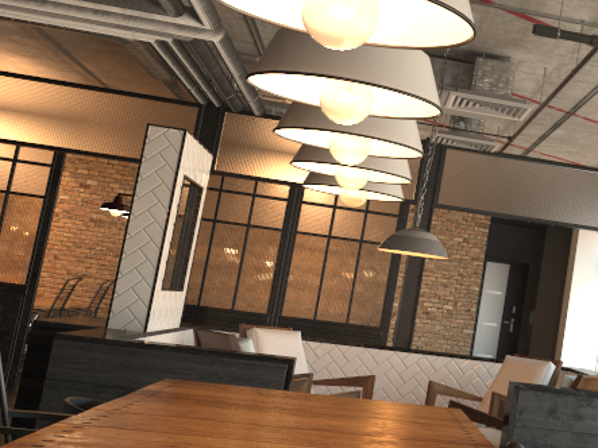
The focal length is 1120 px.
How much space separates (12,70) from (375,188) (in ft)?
32.8

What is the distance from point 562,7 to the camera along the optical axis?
6.09 meters

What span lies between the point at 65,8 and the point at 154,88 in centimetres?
517

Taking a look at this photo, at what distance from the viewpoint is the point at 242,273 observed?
11.8 metres

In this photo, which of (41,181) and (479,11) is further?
(41,181)

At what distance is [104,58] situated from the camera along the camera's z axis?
11.6 meters

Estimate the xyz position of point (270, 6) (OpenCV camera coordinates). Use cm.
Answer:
(-4, -31, 168)

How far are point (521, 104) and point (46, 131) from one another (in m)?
4.55

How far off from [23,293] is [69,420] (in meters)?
8.77

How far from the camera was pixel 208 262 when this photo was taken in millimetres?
11812

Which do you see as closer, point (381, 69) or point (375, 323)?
point (381, 69)

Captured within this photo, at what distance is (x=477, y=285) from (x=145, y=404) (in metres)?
11.8

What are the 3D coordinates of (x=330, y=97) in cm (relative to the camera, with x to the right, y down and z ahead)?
(6, -23, 217)

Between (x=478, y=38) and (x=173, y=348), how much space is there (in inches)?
118

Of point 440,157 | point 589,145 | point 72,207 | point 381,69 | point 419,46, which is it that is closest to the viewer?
point 419,46

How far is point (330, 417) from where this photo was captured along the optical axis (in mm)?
3962

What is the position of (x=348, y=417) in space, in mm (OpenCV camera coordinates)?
(178, 659, 4020)

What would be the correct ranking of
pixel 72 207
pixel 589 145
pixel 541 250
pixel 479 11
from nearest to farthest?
pixel 479 11 < pixel 589 145 < pixel 72 207 < pixel 541 250

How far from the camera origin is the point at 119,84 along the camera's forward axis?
13077 mm

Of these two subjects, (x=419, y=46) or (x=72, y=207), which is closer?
(x=419, y=46)

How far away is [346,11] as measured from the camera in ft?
4.91

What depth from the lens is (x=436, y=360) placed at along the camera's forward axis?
984cm

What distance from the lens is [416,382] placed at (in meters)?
9.84
